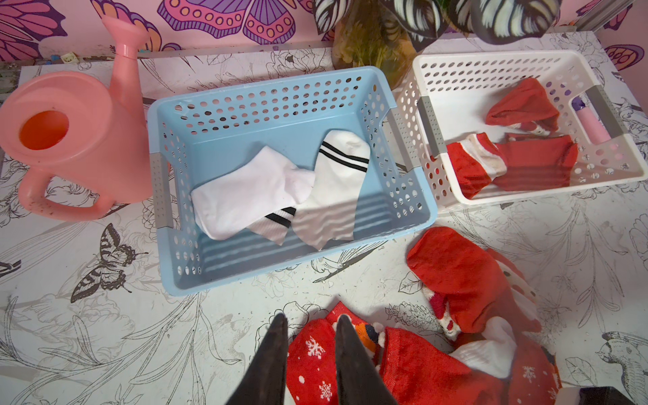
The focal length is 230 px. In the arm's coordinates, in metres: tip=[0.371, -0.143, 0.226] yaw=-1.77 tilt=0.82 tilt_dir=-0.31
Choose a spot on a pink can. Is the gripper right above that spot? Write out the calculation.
Pink can: at (69, 140)
Going straight down, the gripper lands at: (295, 298)
Offset right in the image ≈ -0.210 m
Offset up in the image ≈ 0.132 m
Image right, in the arm's axes = (cos(yaw), sin(yaw)) = (cos(-1.77), sin(-1.77)) = (-0.198, -0.980)
Image up, in the arm's axes = (-sin(yaw), cos(yaw)) = (0.980, -0.198)
Move = offset right × image right + offset up × image up = -0.210 × (-0.198, -0.980) + 0.132 × (0.980, -0.198) = (0.171, 0.180) m
Goal = tip + move = (0.371, -0.143) + (0.171, 0.180) = (0.542, 0.037) m
Distance to move = √(0.171² + 0.180²) = 0.248 m
Lined up (within 0.02 m)? 0.248 ≥ 0.02, so no
